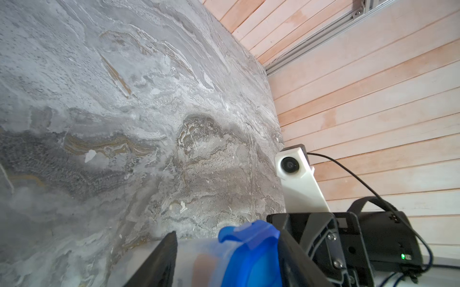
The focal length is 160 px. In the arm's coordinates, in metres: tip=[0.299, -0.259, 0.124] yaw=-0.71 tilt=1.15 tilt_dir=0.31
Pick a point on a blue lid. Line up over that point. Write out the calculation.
Blue lid: pixel (261, 260)
Going straight down, the gripper lands at: (138, 232)
Error right in the image ≈ 0.013 m
Error up in the image ≈ -0.011 m
Image right, in the arm's axes = (cos(yaw), sin(yaw)) = (cos(-0.71), sin(-0.71)) = (0.758, -0.652)
Image up, in the arm's axes = (-sin(yaw), cos(yaw)) = (0.652, 0.758)
Move = error right × image right + error up × image up = 0.013 × (0.758, -0.652) + (-0.011) × (0.652, 0.758) = (0.003, -0.017) m
Goal = tip + move = (0.299, -0.259) + (0.003, -0.017) = (0.302, -0.276) m
Length of the move = √(0.003² + (-0.017)²) = 0.017 m
Already lined up (within 0.02 m)? 0.017 < 0.02, so yes
